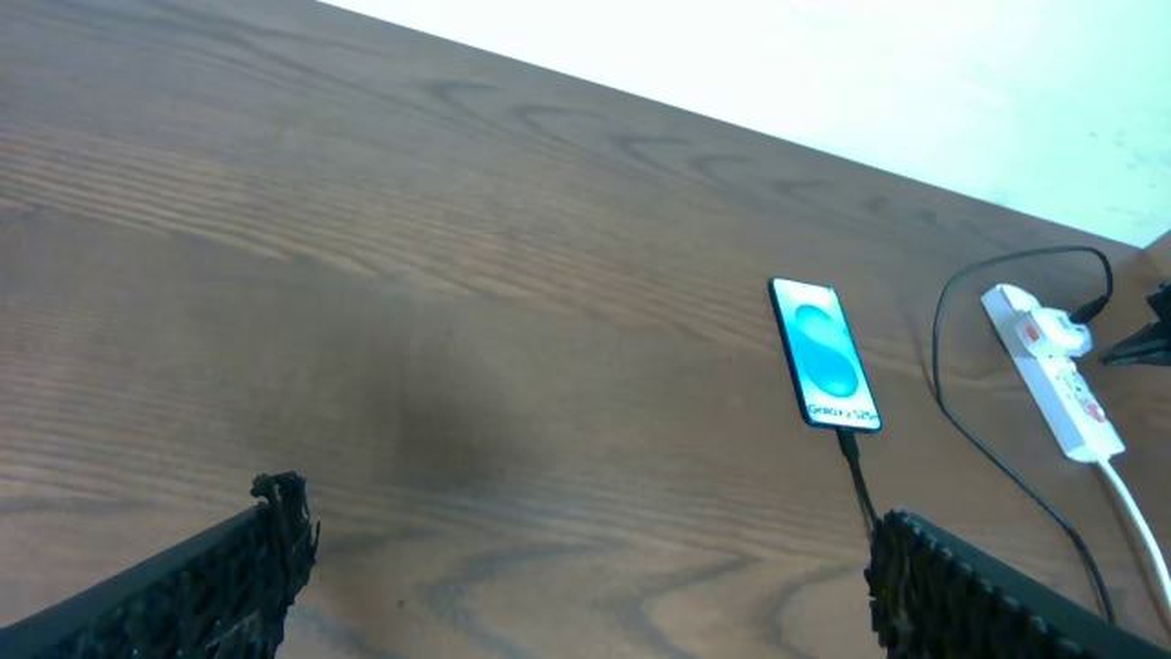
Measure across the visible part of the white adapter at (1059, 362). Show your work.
Actual span ~ 19.1 cm
Edge pixels: (1018, 287), (1110, 454)
Apparent span = sqrt((1110 - 1018)**2 + (454 - 287)**2) = 191 px
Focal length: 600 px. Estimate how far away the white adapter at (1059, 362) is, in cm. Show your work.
Depth = focal length * actual span / apparent span = 600 * 19.1 / 191 = 60.0 cm
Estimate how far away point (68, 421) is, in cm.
31.7
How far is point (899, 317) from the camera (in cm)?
61.8
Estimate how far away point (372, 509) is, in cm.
34.3
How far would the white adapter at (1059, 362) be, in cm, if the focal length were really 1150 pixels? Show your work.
Depth = focal length * actual span / apparent span = 1150 * 19.1 / 191 = 115.0 cm
